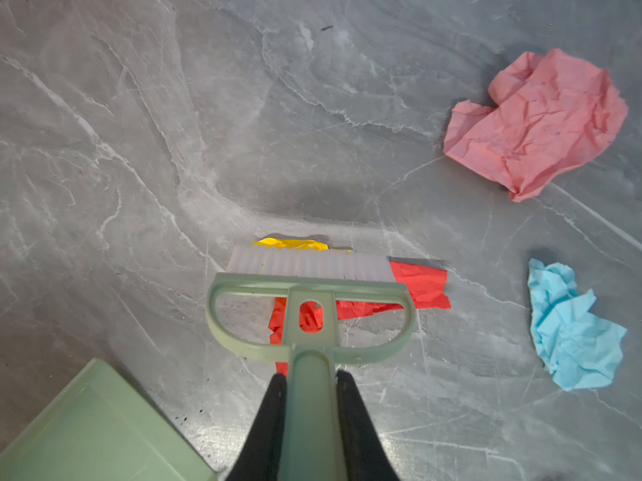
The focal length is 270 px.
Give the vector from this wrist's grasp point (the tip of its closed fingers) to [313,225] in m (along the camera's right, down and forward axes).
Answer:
(-0.003, -0.059, 0.125)

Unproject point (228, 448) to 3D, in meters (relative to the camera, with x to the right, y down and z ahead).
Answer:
(-0.073, 0.151, 0.212)

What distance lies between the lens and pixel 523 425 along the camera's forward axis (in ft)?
0.709

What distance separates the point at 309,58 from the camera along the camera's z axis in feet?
0.748

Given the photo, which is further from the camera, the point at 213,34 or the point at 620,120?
the point at 213,34

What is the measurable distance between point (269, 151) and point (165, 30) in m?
0.139

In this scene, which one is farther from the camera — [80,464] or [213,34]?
[213,34]

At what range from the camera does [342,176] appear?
22.3 cm

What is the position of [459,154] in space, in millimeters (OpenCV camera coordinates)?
(106, -62, 210)

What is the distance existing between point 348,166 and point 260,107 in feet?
0.290

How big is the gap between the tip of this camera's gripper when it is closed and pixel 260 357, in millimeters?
21

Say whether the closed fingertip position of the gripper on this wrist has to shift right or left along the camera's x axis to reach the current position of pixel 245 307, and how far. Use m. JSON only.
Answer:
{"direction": "left", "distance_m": 0.057}

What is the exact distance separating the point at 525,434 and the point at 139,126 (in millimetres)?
386

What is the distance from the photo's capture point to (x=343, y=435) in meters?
0.067

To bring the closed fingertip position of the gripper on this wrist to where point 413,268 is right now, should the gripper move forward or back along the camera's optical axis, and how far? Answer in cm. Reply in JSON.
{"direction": "forward", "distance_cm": 12.3}

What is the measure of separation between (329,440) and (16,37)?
382 millimetres

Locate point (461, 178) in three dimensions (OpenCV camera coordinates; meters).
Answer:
(0.115, -0.048, 0.225)

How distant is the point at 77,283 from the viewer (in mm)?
216

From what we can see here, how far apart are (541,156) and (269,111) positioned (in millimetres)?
210

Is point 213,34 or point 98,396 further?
point 213,34

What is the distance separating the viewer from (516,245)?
0.223 meters

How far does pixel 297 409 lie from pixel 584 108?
262 mm

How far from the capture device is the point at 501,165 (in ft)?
0.689

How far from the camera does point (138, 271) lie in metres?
0.217

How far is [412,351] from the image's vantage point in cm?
21.7
